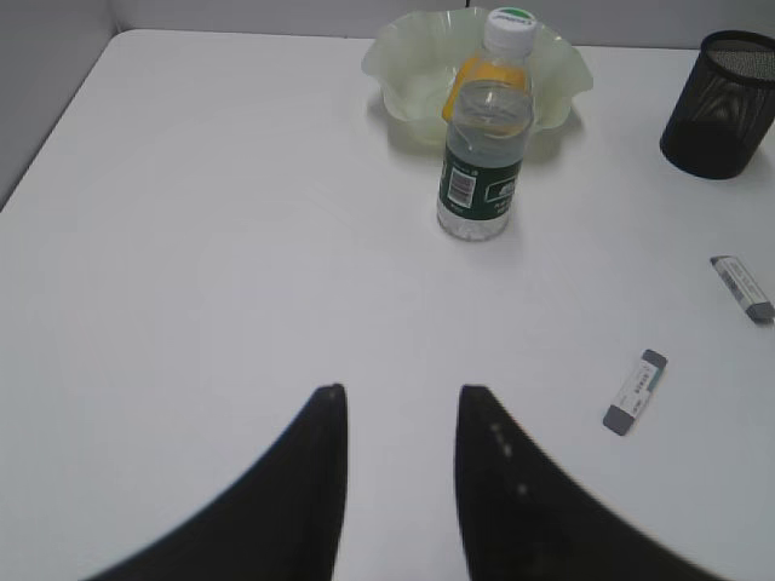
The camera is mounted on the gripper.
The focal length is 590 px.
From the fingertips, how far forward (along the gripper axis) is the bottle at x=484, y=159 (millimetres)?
314mm
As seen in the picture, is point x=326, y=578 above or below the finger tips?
Below
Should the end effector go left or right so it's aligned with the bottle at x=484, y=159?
Right
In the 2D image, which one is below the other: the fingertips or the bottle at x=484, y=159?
The fingertips
